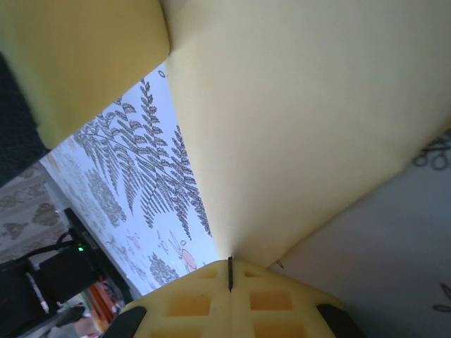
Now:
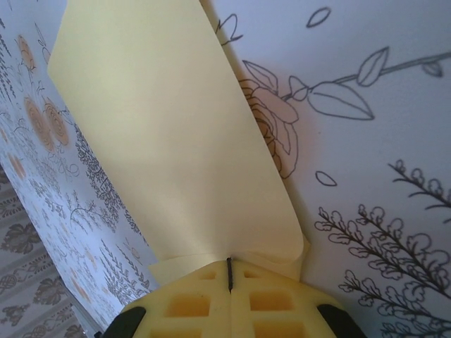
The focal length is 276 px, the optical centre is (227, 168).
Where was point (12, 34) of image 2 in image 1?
out of view
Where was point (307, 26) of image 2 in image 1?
out of view
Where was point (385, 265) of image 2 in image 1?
moved
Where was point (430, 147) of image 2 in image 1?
out of view
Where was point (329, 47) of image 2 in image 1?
out of view
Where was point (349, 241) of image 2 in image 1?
moved
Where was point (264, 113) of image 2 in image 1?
moved
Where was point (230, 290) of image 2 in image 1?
on the gripper
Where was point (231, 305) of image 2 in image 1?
on the gripper
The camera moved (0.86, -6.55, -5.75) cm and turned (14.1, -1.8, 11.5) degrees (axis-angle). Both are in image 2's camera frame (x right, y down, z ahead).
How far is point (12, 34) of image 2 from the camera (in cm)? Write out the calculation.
Match in image 1: out of view, so can't triangulate
Estimated depth ~ 15.3 cm
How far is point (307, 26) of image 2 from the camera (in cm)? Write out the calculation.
Match in image 1: out of view, so can't triangulate
Estimated depth ~ 4.7 cm
